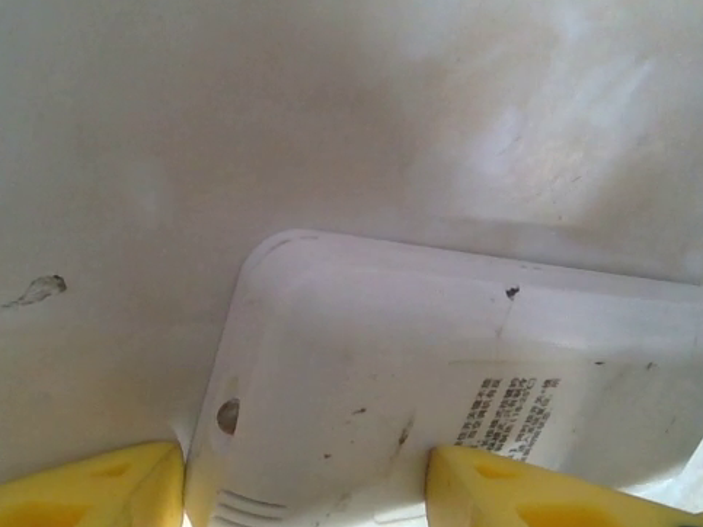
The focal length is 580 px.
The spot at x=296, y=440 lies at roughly 7.7 cm from the camera.
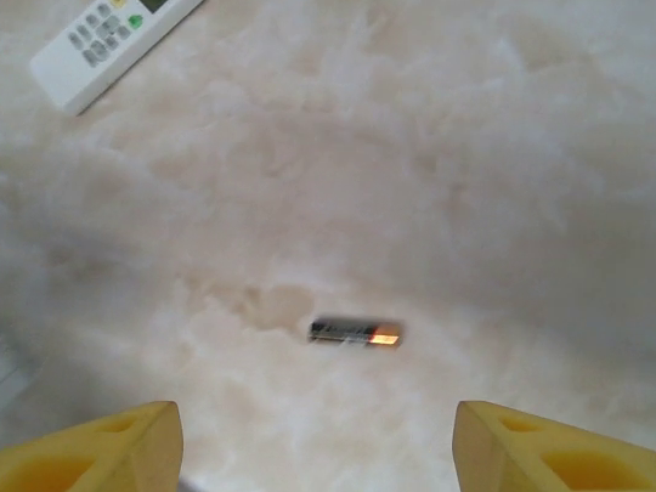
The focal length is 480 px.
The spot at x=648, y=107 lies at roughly 23.7 cm from the camera.
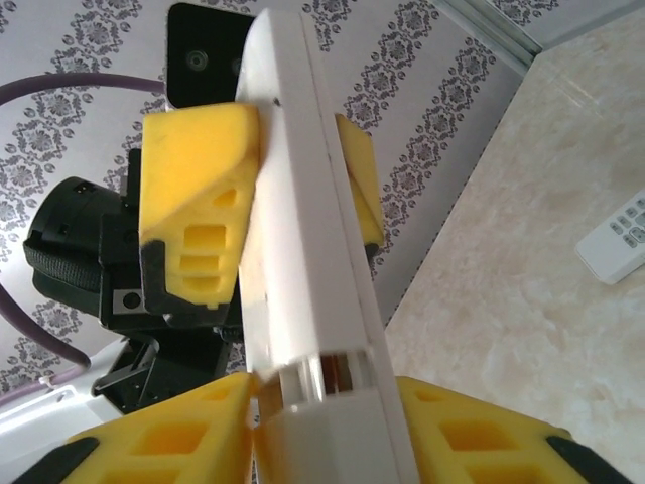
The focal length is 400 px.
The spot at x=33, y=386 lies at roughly 29.2 cm from the camera.
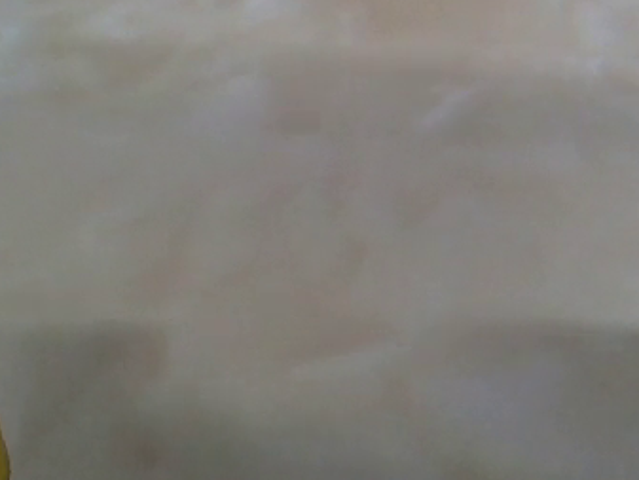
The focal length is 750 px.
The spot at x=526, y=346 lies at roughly 13.7 cm from the camera.
